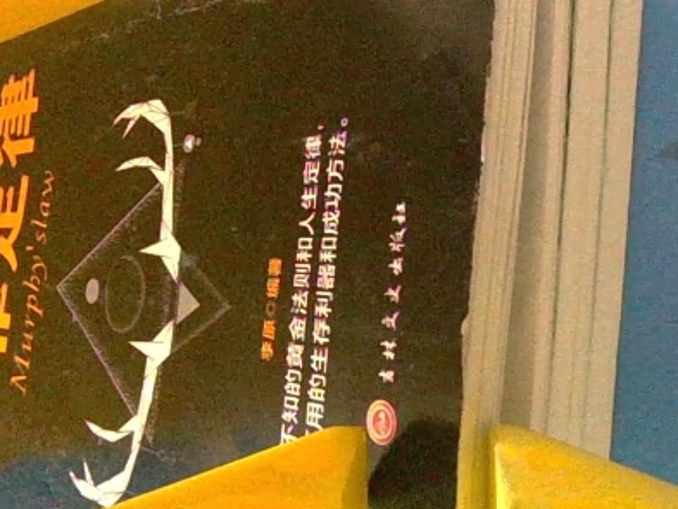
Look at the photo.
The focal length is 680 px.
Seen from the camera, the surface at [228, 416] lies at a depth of 123 mm.
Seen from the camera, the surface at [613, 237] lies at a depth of 119 mm.
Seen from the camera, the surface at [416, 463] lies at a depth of 91 mm.
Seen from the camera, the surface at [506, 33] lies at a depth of 92 mm.
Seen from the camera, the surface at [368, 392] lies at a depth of 99 mm.
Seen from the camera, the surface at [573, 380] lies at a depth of 110 mm.
